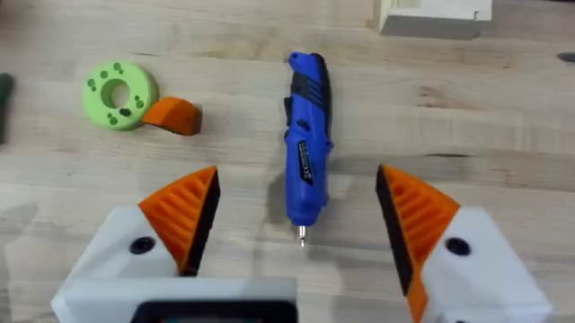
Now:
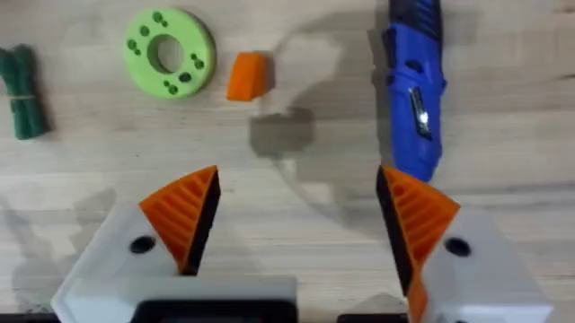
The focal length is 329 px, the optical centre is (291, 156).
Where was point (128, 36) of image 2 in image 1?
[90, 77]
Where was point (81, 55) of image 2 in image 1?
[50, 87]
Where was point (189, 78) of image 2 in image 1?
[128, 113]
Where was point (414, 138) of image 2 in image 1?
[298, 182]
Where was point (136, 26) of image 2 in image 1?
[98, 70]
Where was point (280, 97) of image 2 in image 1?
[202, 141]
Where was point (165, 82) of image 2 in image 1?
[109, 114]
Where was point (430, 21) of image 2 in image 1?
[318, 95]
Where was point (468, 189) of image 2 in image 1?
[355, 244]
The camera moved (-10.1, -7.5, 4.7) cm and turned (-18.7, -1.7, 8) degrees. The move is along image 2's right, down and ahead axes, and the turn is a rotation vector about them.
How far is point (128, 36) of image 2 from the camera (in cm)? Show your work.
Same point in image 1: (90, 77)
Lens distortion: small
Corrected for the turn = (90, 77) rotated by (18.7, 1.7, -8) degrees = (60, -14)
Parallax in x = 60 - 128 = -68 px
Pixels from centre = 60 - 291 = -231 px
Depth = (focal length * move right - pixels from centre * move ahead) / parallax = (329 * (-10.1) - (-231) * 4.7) / (-68) = (-3322.9 - (-1085.7)) / (-68) = -2237.2 / (-68) = 32.9 cm
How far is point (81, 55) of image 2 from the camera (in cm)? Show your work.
Same point in image 1: (50, 87)
Lens distortion: small
Corrected for the turn = (50, 87) rotated by (18.7, 1.7, -8) degrees = (23, 5)
Parallax in x = 23 - 81 = -58 px
Pixels from centre = 23 - 291 = -268 px
Depth = (focal length * move right - pixels from centre * move ahead) / parallax = (329 * (-10.1) - (-268) * 4.7) / (-58) = (-3322.9 - (-1259.6)) / (-58) = -2063.3 / (-58) = 35.6 cm
